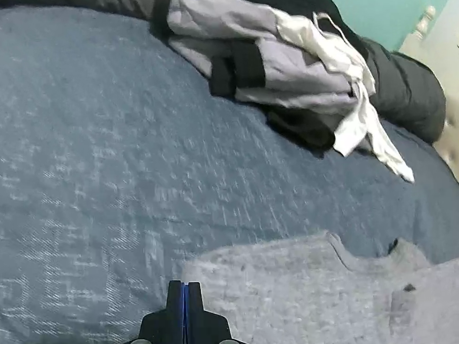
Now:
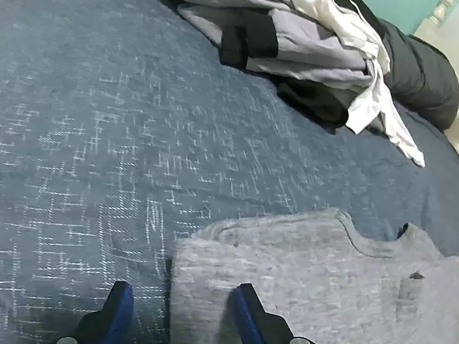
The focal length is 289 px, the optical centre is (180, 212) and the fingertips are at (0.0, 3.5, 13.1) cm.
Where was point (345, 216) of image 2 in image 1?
[334, 237]
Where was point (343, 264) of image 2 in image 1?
[334, 282]
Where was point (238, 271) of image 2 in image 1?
[243, 293]
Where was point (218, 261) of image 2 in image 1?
[226, 284]
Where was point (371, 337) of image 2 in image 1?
out of view
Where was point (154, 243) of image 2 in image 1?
[155, 271]
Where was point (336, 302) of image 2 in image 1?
[328, 319]
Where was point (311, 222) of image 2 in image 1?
[301, 245]
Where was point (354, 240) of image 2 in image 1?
[344, 259]
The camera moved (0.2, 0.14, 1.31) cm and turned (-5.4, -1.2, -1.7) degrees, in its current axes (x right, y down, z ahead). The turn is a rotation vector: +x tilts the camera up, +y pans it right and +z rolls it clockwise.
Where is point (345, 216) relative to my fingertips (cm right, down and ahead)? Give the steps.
Match in image 1: (334, 237)
Lens distortion: too large to triangulate
Depth by eye ≈ 22.6 cm
Right of the camera ≈ 14.5 cm
Down from the camera ≈ 0.4 cm
Offset = (right, down, depth) − fingertips = (14.5, 0.4, 22.6) − (0.0, 3.5, 13.1) = (14.5, -3.1, 9.5) cm
If I closed now, would that point be between the fingertips? no
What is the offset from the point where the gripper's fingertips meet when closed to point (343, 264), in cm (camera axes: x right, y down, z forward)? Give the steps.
Match in image 1: (334, 282)
Lens distortion: too large to triangulate
Depth by eye ≈ 20.0 cm
Right of the camera ≈ 12.9 cm
Down from the camera ≈ 4.1 cm
Offset = (right, down, depth) − fingertips = (12.9, 4.1, 20.0) − (0.0, 3.5, 13.1) = (12.9, 0.6, 6.9) cm
If I closed now, would that point be between the fingertips? no
